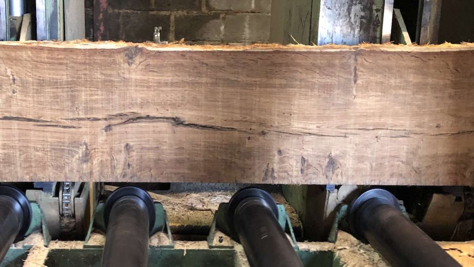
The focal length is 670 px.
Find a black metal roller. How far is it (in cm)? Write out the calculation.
Location: (130, 193)
Endpoints: (106, 200), (154, 205)
Apparent span = √((154 - 106)² + (205 - 200)²) = 48 px
Physical span ≈ 17.0 cm
Distance = focal length × physical span / apparent span = 670 × 17.0 / 48 = 237.3 cm
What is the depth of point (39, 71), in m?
2.22
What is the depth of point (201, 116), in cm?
228.5
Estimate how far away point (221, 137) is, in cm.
230.4
